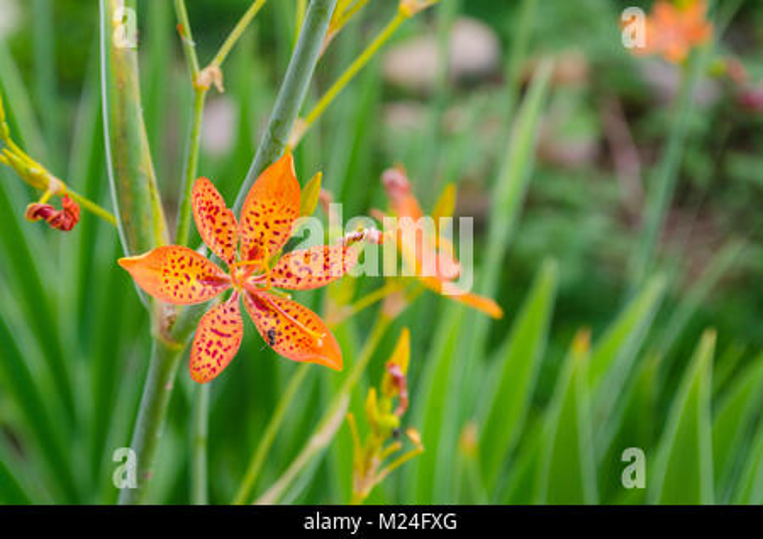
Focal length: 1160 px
The estimate for the length of the orange petal at <177, 275> is 2.3 cm.
The distance from the blurred orange flower at <429, 246> to the orange petal at <177, 275> is 9.1 cm.
A grasp on the orange petal at <177, 275> requires a jaw opening of about 1.1 cm.
